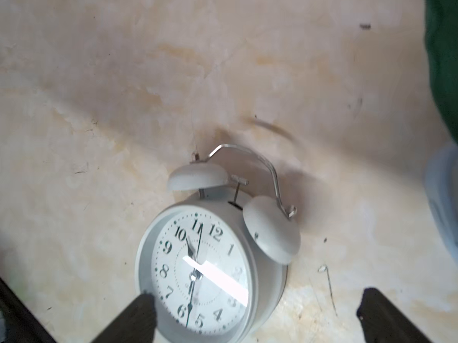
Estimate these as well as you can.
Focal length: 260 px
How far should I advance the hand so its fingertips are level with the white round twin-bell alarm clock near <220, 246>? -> Approx. 8.1 centimeters.
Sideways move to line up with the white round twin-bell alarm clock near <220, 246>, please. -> It's 3.0 centimeters to the left.
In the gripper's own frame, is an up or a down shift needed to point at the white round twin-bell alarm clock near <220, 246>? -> Shift down.
